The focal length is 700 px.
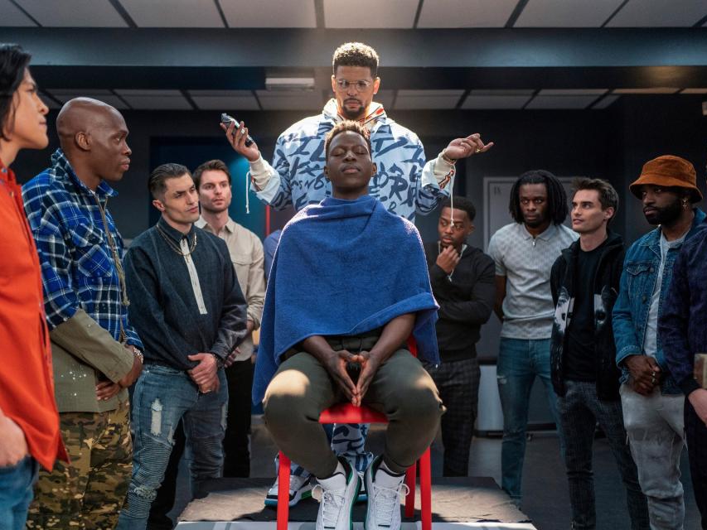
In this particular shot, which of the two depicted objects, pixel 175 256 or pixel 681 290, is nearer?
pixel 681 290

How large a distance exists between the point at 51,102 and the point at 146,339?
5.61 metres

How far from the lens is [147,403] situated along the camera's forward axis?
285 centimetres

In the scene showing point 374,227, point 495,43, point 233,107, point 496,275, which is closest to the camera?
point 374,227

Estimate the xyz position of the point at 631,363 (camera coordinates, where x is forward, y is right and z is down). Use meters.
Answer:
(2.82, 1.12, 0.40)

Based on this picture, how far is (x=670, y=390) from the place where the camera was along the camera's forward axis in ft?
9.01

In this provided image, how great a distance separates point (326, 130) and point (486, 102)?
17.3 feet

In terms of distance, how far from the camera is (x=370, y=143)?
2630 millimetres

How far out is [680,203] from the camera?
2.87 meters

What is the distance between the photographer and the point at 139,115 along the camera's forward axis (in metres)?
7.95

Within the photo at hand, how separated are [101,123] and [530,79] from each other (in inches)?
187

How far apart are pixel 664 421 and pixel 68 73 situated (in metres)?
5.32

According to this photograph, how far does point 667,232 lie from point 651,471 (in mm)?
962

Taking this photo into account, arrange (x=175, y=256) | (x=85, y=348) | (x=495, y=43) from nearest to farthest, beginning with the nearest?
(x=85, y=348), (x=175, y=256), (x=495, y=43)

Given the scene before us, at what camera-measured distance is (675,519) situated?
8.89 feet

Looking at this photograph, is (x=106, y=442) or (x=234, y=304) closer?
(x=106, y=442)

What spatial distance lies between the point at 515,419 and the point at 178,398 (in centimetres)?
179

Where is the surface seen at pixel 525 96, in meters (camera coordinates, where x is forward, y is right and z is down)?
(7.53, 1.84, -1.81)

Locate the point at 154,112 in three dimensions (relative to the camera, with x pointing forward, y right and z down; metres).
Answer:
(7.98, -2.27, -1.75)

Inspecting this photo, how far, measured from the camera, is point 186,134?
315 inches

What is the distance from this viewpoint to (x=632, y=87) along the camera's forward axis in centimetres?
632

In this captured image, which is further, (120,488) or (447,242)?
(447,242)

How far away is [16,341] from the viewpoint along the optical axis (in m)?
1.35
